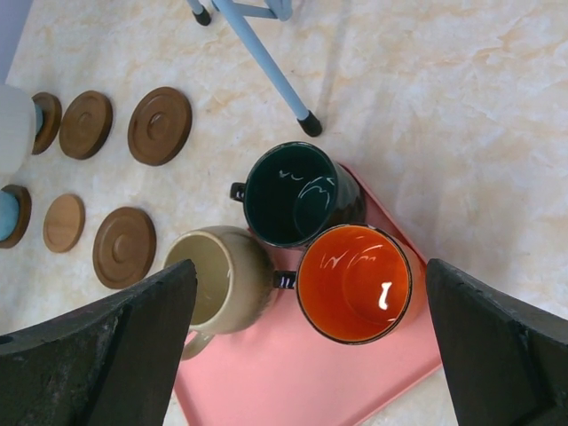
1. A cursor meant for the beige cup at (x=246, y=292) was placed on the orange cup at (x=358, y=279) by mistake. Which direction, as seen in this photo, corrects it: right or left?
left
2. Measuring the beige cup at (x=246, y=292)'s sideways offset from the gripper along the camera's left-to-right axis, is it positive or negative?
negative
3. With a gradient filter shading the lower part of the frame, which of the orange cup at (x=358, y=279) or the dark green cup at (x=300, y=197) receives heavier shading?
the orange cup
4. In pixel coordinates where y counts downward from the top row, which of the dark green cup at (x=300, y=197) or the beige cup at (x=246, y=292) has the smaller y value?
the dark green cup
